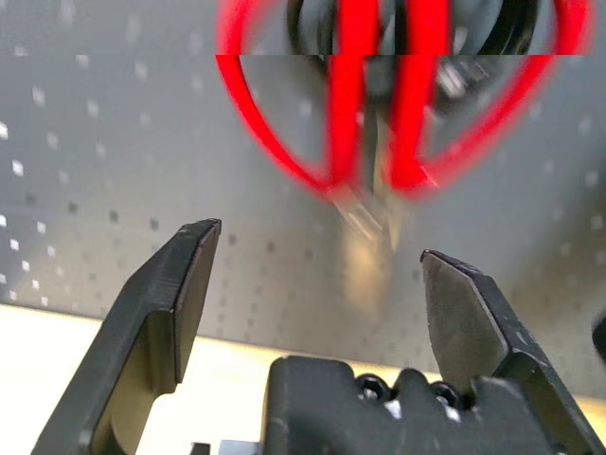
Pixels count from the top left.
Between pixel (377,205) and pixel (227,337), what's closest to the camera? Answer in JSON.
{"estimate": "pixel (377,205)"}
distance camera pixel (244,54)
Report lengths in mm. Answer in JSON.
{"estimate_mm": 141}
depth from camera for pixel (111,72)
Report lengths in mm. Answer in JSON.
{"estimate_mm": 152}
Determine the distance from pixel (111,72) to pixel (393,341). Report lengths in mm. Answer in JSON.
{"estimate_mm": 267}
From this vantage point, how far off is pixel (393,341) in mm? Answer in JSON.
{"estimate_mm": 305}
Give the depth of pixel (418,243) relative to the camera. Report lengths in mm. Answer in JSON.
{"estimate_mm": 220}
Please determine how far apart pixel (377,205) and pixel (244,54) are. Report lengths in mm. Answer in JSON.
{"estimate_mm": 101}
